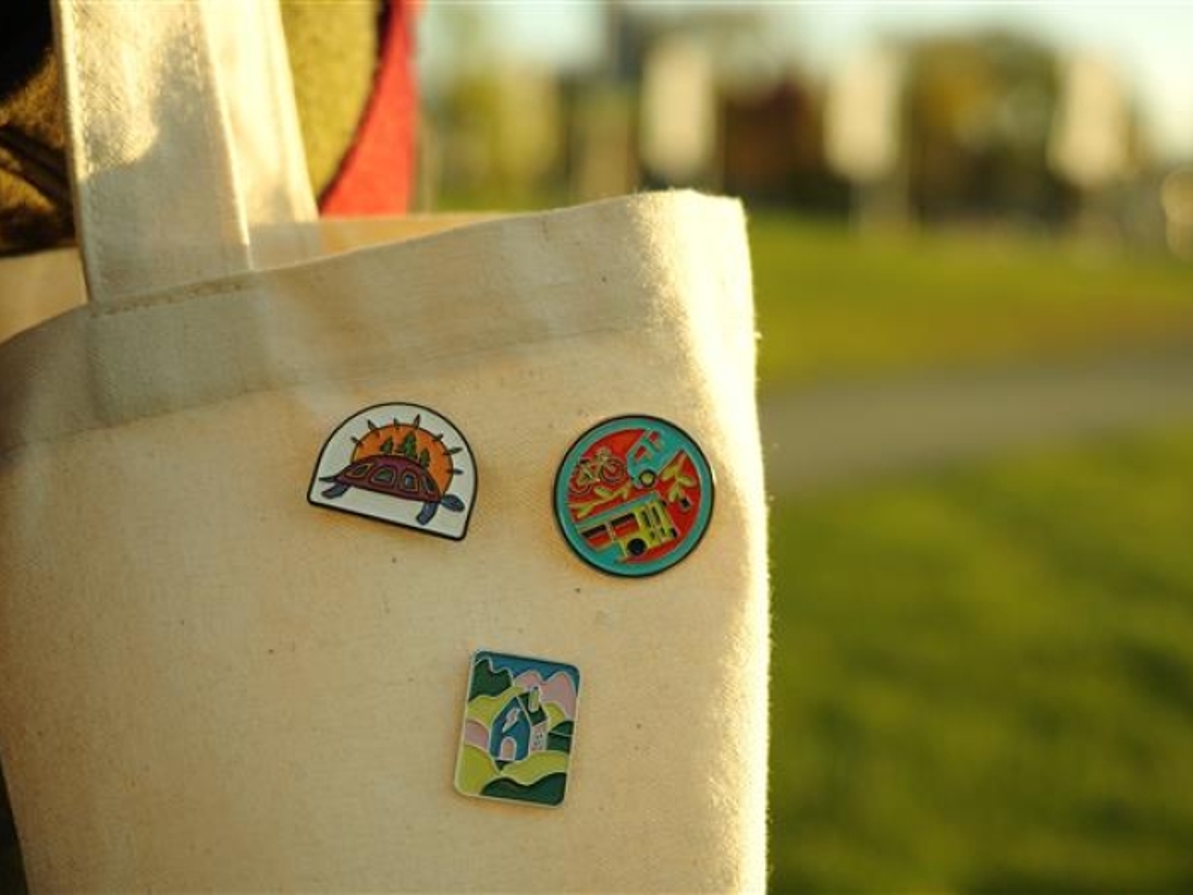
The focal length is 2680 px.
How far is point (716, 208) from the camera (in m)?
0.54
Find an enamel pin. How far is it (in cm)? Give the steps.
Pixel: (399, 469)
Edges: (319, 454), (476, 486)
Span in the image = sqrt((476 - 319)^2 + (486 - 454)^2) = 160 px
Real span: about 3.1 cm
Depth = focal length * real span / span in the image = 2680 * 3.1 / 160 = 51.9 cm
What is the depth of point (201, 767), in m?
0.51
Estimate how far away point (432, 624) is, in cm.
50.9
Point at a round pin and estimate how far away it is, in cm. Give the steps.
Pixel: (634, 495)
Edges: (597, 568), (672, 423)
Span in the image = sqrt((672 - 597)^2 + (568 - 423)^2) = 163 px
Real span: about 3.1 cm
Depth = focal length * real span / span in the image = 2680 * 3.1 / 163 = 51.0 cm
